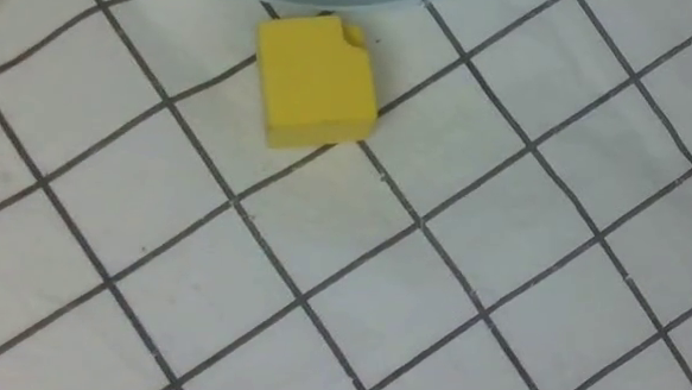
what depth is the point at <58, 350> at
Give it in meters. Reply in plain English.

The point at <58, 350> lies at roughly 0.355m from the camera.

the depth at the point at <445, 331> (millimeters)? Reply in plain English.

The range from the camera to the point at <445, 331> is 365mm.

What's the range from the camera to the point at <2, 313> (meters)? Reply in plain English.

The point at <2, 313> lies at roughly 0.355m from the camera.

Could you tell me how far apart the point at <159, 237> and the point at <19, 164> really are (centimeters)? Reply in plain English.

The point at <159, 237> and the point at <19, 164> sit about 5.1cm from each other.

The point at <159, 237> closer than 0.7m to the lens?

Yes

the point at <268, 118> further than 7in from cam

Yes

